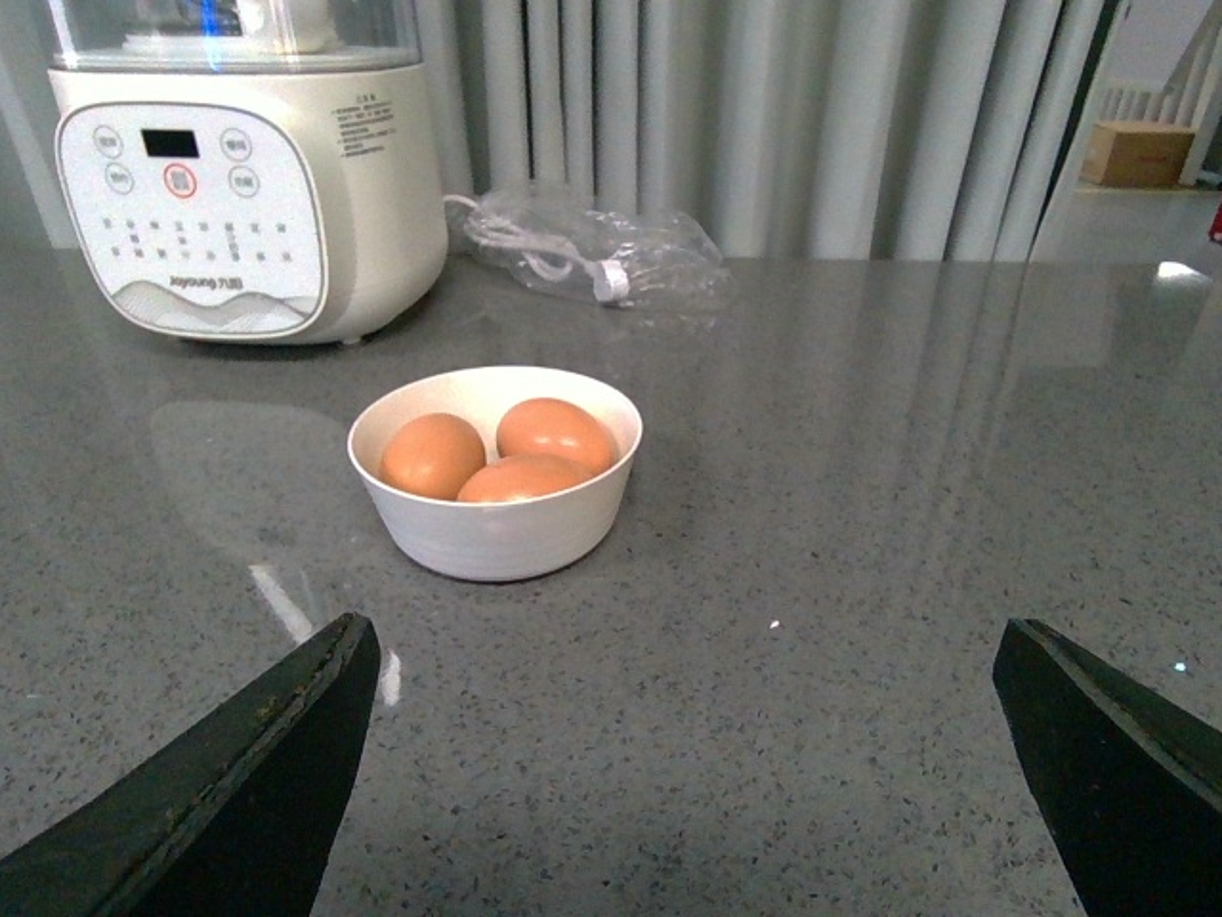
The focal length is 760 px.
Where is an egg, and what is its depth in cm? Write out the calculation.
Location: (541, 425)
Opposite edges: (500, 421), (614, 445)
Apparent size = sqrt((614 - 500)**2 + (445 - 421)**2) = 116 px
Physical size ~ 5.3 cm
Depth = focal length * physical size / apparent size = 760 * 5.3 / 116 = 34.7 cm
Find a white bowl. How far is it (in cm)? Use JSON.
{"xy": [489, 543], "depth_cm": 27.7}
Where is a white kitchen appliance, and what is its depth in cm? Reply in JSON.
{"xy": [249, 157], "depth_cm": 40.8}
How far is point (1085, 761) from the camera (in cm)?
8.2
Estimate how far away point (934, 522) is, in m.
0.338
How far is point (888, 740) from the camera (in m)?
0.235
